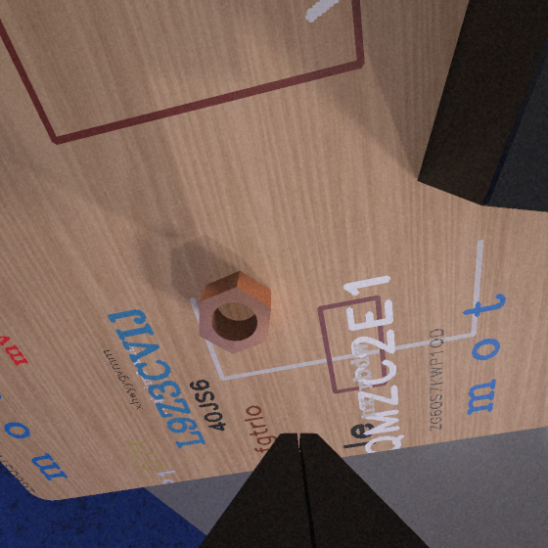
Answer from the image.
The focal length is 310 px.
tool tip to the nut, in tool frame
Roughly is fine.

2 cm to the left, 1 cm up and 4 cm forward.

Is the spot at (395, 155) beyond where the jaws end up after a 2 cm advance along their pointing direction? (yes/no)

yes

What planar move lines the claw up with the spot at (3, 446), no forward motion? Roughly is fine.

15 cm to the left and 7 cm down, then it's aligned.

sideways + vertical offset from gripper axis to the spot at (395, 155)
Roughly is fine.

Roughly 3 cm to the right and 8 cm up.

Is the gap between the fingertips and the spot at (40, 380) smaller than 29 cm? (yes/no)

yes

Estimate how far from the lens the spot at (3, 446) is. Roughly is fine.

Estimated at 16 cm.

